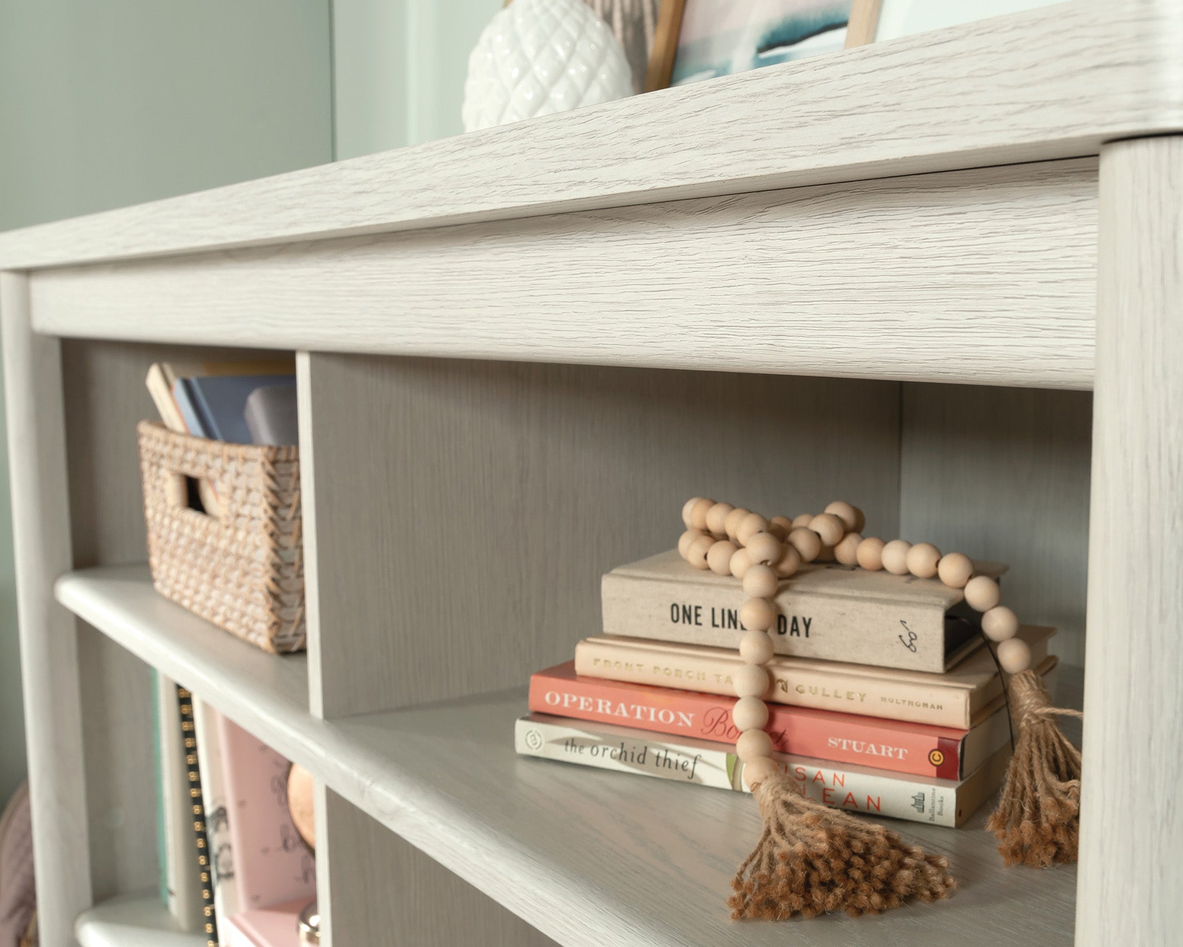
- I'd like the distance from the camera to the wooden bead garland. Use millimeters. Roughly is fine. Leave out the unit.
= 756
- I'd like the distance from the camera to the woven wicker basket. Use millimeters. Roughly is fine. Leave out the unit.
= 1049
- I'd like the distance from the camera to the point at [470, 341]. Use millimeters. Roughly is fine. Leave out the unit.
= 740
